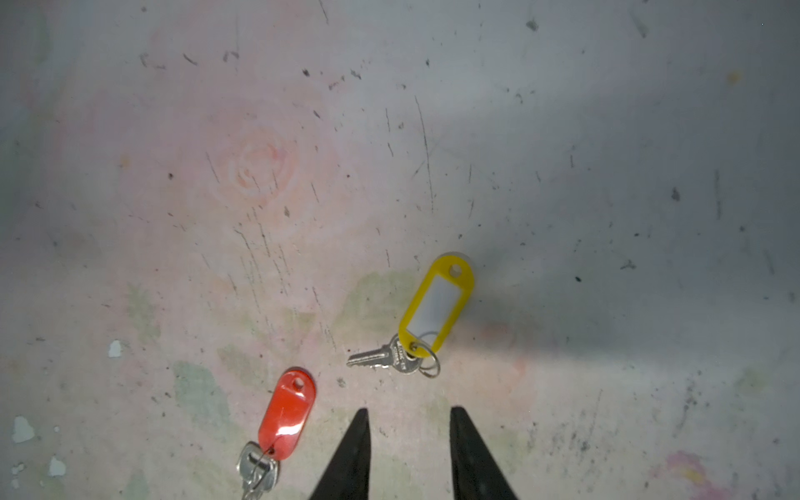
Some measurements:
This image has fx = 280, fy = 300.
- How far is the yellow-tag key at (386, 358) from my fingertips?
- 49 millimetres, roughly.
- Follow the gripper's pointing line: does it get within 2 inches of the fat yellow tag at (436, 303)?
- Yep
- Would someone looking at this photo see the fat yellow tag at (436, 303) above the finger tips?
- Yep.
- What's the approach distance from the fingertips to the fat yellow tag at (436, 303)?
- Approximately 51 millimetres.
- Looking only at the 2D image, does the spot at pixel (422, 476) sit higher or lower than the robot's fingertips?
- In the 2D image, the spot at pixel (422, 476) appears lower than the robot's fingertips.
